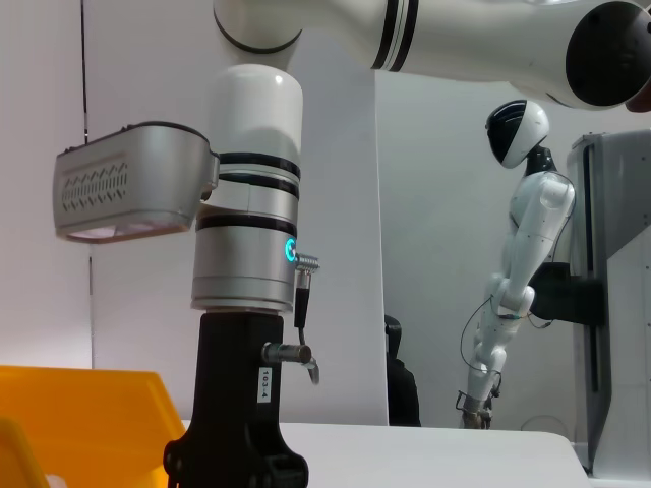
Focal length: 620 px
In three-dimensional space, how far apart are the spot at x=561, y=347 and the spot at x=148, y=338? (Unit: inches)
81 in

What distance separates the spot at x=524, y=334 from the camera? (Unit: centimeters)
250 cm

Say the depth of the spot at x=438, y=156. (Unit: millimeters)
2597 mm

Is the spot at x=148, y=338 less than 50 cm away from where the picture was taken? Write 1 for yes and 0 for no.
0

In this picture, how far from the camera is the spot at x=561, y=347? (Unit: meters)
2.48 m

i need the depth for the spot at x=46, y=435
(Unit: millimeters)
523 mm

